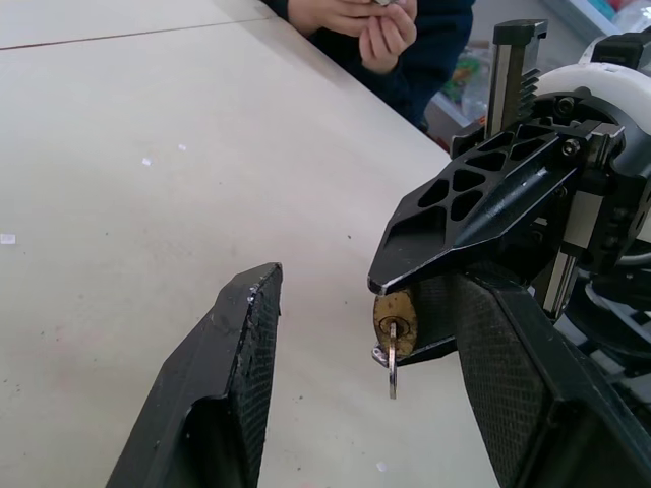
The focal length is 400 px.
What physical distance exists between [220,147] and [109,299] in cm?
15.4

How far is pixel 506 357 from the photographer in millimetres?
68

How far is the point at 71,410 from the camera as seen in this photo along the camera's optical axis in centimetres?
13.3

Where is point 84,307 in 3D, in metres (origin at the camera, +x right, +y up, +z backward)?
(-0.096, -0.025, -0.158)

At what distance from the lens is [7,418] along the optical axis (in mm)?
122

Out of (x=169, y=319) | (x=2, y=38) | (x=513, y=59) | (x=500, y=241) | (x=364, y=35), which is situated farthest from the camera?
(x=364, y=35)

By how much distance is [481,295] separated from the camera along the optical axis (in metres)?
0.080

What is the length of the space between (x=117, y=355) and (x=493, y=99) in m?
0.160

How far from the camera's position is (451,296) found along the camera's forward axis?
0.318ft

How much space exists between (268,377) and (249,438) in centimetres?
1.7

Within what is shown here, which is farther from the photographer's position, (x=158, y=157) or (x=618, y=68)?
(x=158, y=157)

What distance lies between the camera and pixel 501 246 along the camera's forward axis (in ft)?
0.293

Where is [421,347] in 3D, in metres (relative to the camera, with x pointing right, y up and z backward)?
(0.024, -0.025, -0.100)

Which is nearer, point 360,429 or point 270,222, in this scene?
point 360,429

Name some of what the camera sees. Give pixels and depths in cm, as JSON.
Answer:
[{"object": "key", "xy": [393, 338], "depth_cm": 9.7}, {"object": "padlock", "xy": [397, 316], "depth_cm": 9.7}]

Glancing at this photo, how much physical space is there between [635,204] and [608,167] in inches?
0.49

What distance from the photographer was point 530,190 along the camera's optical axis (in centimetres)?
9.8

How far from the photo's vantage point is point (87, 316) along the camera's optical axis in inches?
6.14
